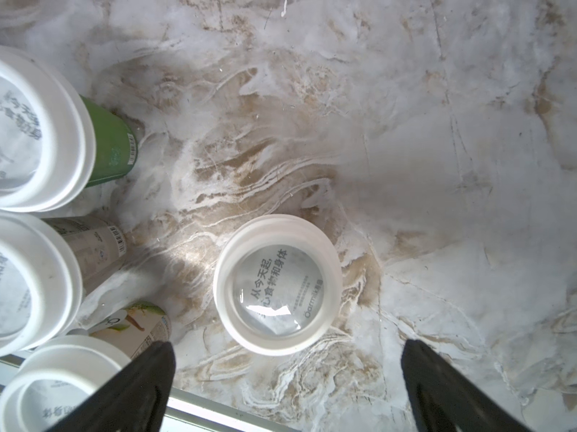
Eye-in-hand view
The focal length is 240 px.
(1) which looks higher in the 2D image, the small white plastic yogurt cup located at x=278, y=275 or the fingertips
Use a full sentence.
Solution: In the 2D image, the small white plastic yogurt cup located at x=278, y=275 appears higher than the fingertips.
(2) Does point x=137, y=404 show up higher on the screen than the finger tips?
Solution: No.
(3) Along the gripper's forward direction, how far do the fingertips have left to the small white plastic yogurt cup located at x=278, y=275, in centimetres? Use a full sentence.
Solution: To be level with the small white plastic yogurt cup located at x=278, y=275, the gripper must still advance 3.8cm.
